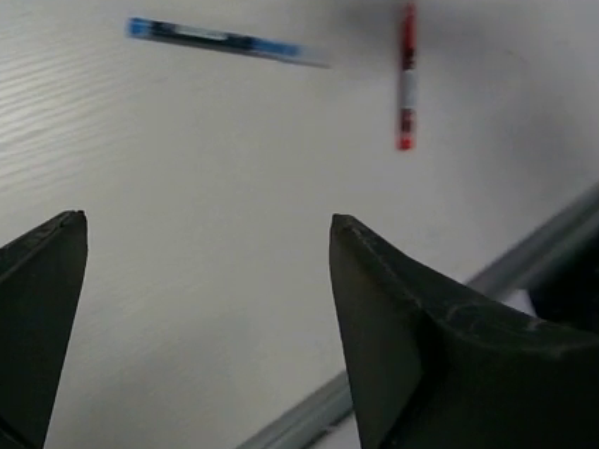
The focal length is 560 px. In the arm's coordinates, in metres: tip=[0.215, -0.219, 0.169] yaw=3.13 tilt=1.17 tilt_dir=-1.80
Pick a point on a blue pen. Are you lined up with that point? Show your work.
Blue pen: pixel (143, 28)
Spot straight below the gripper: (77, 260)
Gap right in the picture ≈ 0.026 m
Gap up in the picture ≈ 0.133 m
Picture right, in the arm's axes = (cos(yaw), sin(yaw)) = (cos(3.13), sin(3.13)) = (-1.000, 0.012)
Picture up, in the arm's axes = (-sin(yaw), cos(yaw)) = (-0.012, -1.000)
Move = gap right * picture right + gap up * picture up = 0.026 * (-1.000, 0.012) + 0.133 * (-0.012, -1.000) = (-0.028, -0.133) m
Target = tip + move = (0.215, -0.219) + (-0.028, -0.133) = (0.187, -0.352) m
Distance to move = sqrt((-0.028)^2 + (-0.133)^2) = 0.136 m
Lined up (within 0.02 m)? 0.136 >= 0.02, so no
